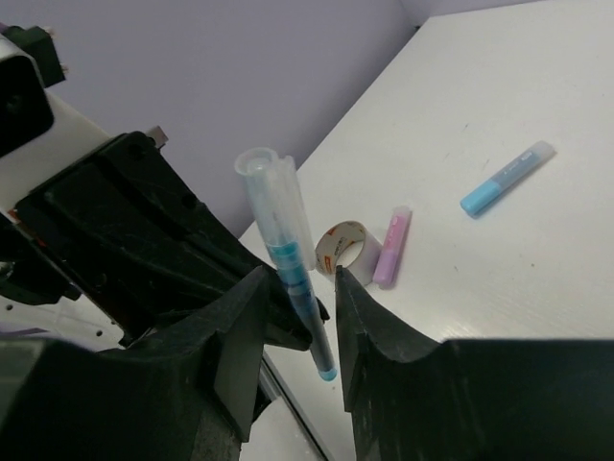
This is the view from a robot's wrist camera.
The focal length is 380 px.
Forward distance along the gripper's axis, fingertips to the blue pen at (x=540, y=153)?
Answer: About 262 millimeters along the axis.
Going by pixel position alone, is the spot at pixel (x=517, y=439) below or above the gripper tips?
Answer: In the photo, the spot at pixel (x=517, y=439) is below the gripper tips.
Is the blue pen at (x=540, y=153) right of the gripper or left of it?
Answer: Easy: right.
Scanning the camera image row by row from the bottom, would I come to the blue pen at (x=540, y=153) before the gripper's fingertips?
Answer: No.
